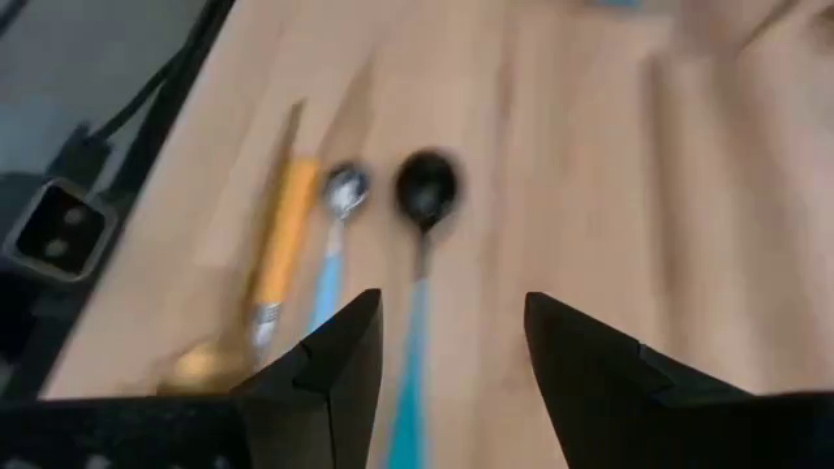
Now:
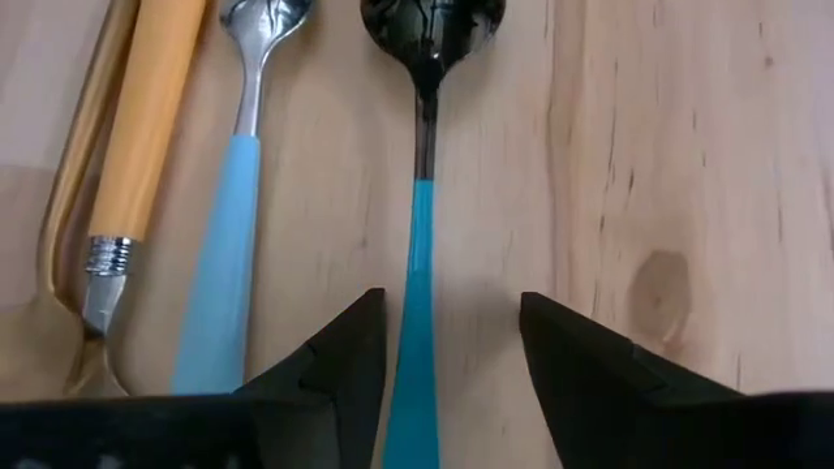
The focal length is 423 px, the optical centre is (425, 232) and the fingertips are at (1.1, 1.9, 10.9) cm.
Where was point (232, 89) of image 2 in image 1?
[326, 231]
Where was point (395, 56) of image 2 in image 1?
[409, 215]
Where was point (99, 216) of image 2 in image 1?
[262, 292]
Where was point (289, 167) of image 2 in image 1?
[353, 272]
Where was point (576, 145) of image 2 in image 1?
[499, 267]
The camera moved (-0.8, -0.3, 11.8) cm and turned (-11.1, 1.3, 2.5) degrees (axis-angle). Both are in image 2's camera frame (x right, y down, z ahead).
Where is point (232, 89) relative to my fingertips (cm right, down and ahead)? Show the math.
In image 1: (326, 231)
Lens distortion: small
Corrected for the turn = (326, 231) rotated by (11.1, -1.3, -2.5) degrees = (312, 152)
Disparity in x = 312 − 232 = 80 px
Pixels from centre = 312 − 425 = -113 px
Depth = (focal length × move right − pixels from centre × move ahead) ÷ disparity = (423 × (-0.8) − (-113) × 11.8) ÷ 80 = (-338.4 − (-1333.4)) ÷ 80 = 995 ÷ 80 = 12.4 cm
Right of the camera = (x − centre x) × depth ÷ focal length = (232 − 425) × 12.4 ÷ 423 = -5.7 cm
Down from the camera = (y − centre y) × depth ÷ focal length = (89 − 232) × 12.4 ÷ 423 = -4.2 cm
Offset = (right, down, depth) − fingertips = (-5.7, -4.2, 12.4) − (1.1, 1.9, 10.9) = (-6.8, -6.1, 1.5) cm
If I closed now, would that point be between the fingertips? no
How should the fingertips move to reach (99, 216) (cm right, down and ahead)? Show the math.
In image 1: (262, 292)
Lens distortion: small
Corrected for the turn = (262, 292) rotated by (11.1, -1.3, -2.5) degrees = (254, 217)
Disparity in x = 254 − 99 = 155 px
Pixels from centre = 254 − 425 = -171 px
Depth = (focal length × move right − pixels from centre × move ahead) ÷ disparity = (423 × (-0.8) − (-171) × 11.8) ÷ 155 = (-338.4 − (-2017.8)) ÷ 155 = 1679.4 ÷ 155 = 10.8 cm
Right of the camera ≈ -8.5 cm
Down from the camera ≈ -0.4 cm
Offset = (right, down, depth) − fingertips = (-8.5, -0.4, 10.8) − (1.1, 1.9, 10.9) = (-9.6, -2.3, -0.1) cm
If I closed now, would that point be between the fingertips? no
